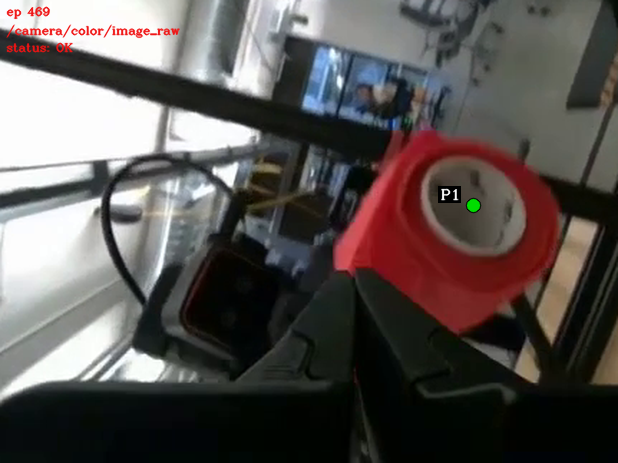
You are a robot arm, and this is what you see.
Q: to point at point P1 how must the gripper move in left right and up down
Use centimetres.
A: 3.5 right / 1.2 up
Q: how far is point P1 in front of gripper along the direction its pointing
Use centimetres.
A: 2.6
